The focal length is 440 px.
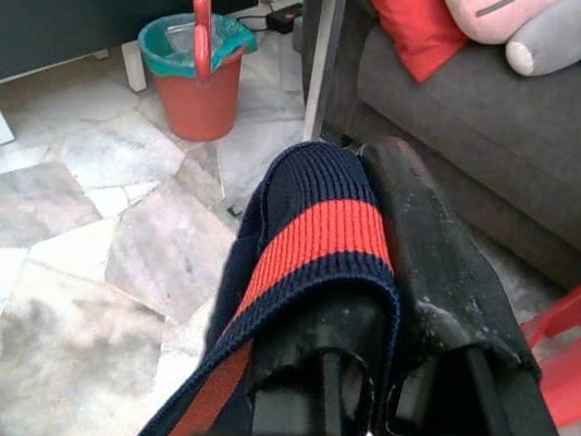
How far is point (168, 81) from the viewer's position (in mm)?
1049

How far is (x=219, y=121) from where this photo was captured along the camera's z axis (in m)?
1.171

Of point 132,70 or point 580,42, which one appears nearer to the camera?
point 580,42

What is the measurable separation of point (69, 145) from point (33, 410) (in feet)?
2.164

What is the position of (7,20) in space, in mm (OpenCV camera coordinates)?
(-591, -413, 914)

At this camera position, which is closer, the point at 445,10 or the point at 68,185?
the point at 445,10

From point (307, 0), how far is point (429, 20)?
35.7 centimetres

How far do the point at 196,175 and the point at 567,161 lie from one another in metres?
0.813

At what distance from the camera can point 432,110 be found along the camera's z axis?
868 millimetres

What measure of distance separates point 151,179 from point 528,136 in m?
0.841

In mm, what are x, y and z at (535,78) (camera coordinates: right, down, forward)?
(439, -249, 757)

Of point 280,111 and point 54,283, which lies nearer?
point 54,283

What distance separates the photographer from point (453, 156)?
0.896 m

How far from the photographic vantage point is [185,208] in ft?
3.455

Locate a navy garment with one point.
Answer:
[321,234]

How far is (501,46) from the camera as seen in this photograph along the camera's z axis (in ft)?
2.587

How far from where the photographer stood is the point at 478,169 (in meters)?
0.865

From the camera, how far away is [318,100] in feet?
2.072
